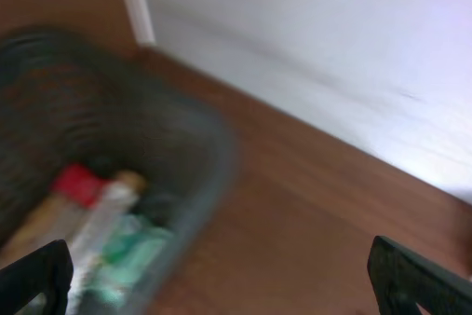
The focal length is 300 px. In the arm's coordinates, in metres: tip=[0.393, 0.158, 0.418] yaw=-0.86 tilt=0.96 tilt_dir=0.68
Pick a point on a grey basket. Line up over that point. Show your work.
Grey basket: at (48, 105)
Where the gripper would land: (208, 300)
Gap right in the image ≈ -0.220 m
Gap up in the image ≈ 0.221 m
Image right, in the arm's axes = (cos(yaw), sin(yaw)) = (cos(-0.86), sin(-0.86)) = (0.652, -0.758)
Image up, in the arm's axes = (-sin(yaw), cos(yaw)) = (0.758, 0.652)
Move = gap right · image right + gap up · image up = -0.220 · (0.652, -0.758) + 0.221 · (0.758, 0.652) = (0.024, 0.311) m
Goal = tip + move = (0.393, 0.158) + (0.024, 0.311) = (0.417, 0.469) m
Length of the move = √(0.024² + 0.311²) = 0.312 m
Lined up before the move (within 0.02 m)? 0.312 ≥ 0.02, so no
